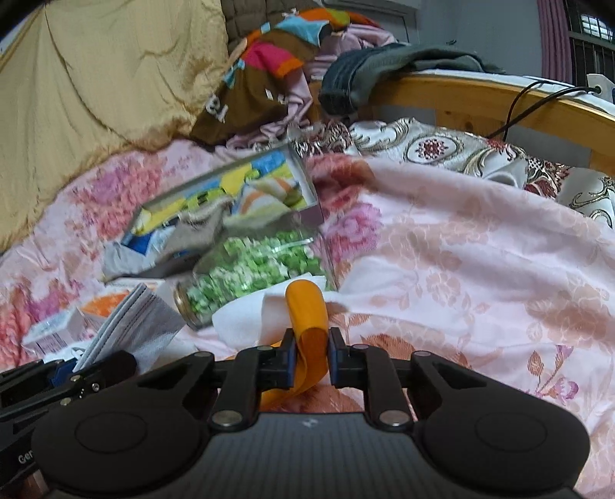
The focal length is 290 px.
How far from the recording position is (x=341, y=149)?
421 mm

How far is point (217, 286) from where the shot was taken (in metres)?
0.274

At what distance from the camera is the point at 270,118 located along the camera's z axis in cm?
61.5

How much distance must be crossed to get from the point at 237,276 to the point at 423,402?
0.228 meters

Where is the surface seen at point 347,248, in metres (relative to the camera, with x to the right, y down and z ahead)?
(0.039, -0.020, 0.310)

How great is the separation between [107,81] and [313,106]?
85.1 cm

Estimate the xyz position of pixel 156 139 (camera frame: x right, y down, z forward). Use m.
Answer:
(-0.463, -0.379, 0.699)

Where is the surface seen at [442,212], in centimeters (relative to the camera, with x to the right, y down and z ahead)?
(14.5, -6.1, 28.9)

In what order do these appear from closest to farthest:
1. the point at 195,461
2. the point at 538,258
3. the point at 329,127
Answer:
the point at 195,461 < the point at 538,258 < the point at 329,127

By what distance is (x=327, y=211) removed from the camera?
38.3 cm

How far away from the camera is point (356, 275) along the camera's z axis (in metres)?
0.281

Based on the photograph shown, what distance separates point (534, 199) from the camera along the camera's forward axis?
203mm

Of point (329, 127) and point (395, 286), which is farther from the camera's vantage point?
point (329, 127)

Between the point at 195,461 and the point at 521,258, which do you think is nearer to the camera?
the point at 195,461

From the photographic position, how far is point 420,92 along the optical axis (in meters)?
0.391

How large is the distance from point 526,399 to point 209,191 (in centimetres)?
57.9

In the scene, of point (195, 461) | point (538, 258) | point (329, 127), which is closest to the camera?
point (195, 461)

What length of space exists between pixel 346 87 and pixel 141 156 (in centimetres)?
64.8

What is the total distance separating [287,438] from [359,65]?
1.843ft

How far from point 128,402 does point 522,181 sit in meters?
0.365

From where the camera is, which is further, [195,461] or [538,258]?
[538,258]

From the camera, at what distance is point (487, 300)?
0.221 metres

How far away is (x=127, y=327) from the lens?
15.3 cm
